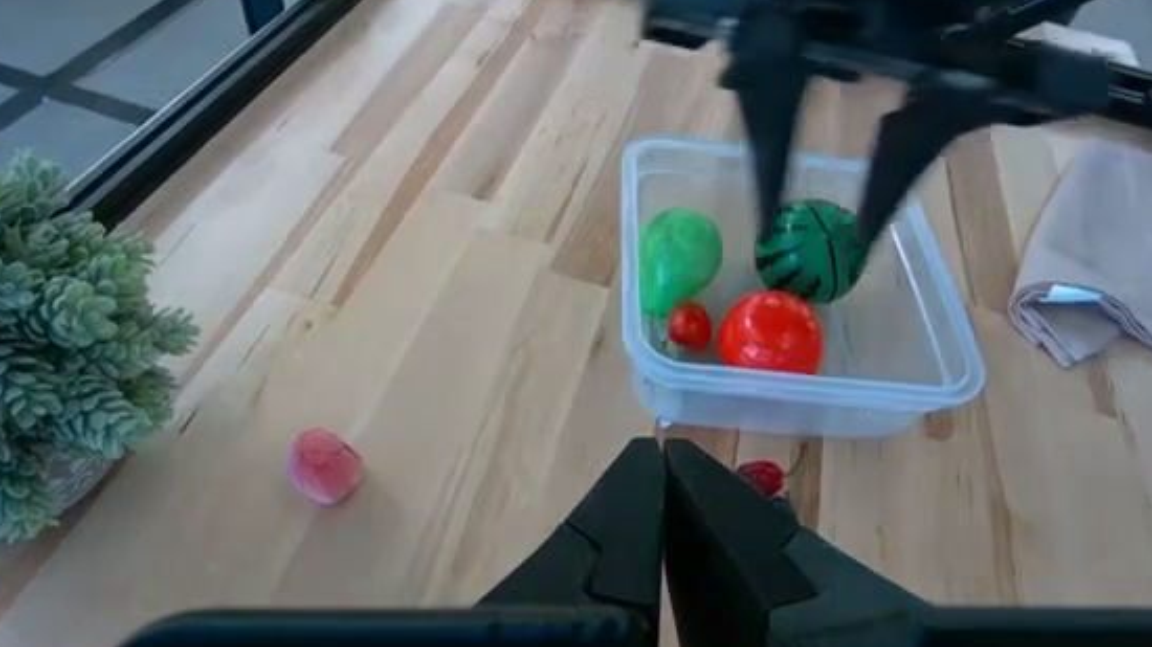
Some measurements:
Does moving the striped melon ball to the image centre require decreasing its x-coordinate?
yes
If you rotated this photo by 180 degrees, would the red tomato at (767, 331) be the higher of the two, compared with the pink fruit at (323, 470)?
no
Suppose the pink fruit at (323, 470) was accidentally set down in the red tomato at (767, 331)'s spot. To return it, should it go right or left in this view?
left
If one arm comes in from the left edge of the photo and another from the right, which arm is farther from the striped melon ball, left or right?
left
